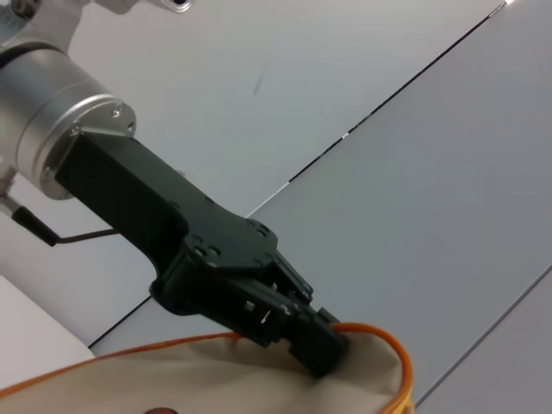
Question: What's the straight distance from the spot at pixel (49,269) over to the spot at pixel (435,160)?
A) 21.7 in
B) 41.4 in
Answer: A

Question: What's the straight distance from the spot at pixel (42,271) over to the spot at pixel (191,163)?
A) 9.6 in
B) 4.5 in
Answer: A

Question: What's the straight distance from the spot at pixel (359,269) over to the spot at pixel (536,24)?
A) 13.2 in
B) 8.5 in
C) 5.4 in
D) 20.5 in
Answer: D

Question: What's the distance from my viewpoint to the spot at pixel (435,160)?
A) 29.2 in
B) 57.1 in
C) 111.7 in
Answer: A

Question: which one closer to camera, the spot at pixel (536,24) or the spot at pixel (116,61)?
A) the spot at pixel (536,24)
B) the spot at pixel (116,61)
Answer: B

Question: Work out how far the spot at pixel (191,163) is from the camera's viewpoint.
A) 15.3 in
B) 29.6 in
Answer: B

